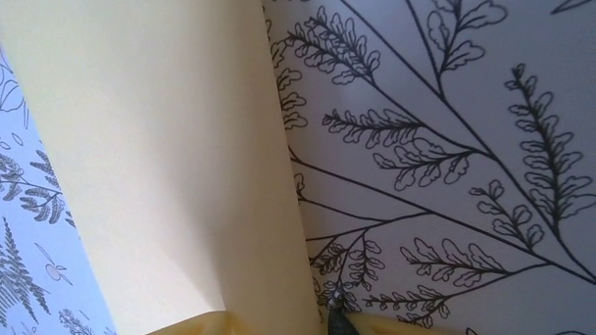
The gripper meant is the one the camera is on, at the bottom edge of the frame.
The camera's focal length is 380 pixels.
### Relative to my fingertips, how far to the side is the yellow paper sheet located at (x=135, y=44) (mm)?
Left 32mm.

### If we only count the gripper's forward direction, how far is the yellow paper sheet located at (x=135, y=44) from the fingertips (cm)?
Roughly 1.3cm.

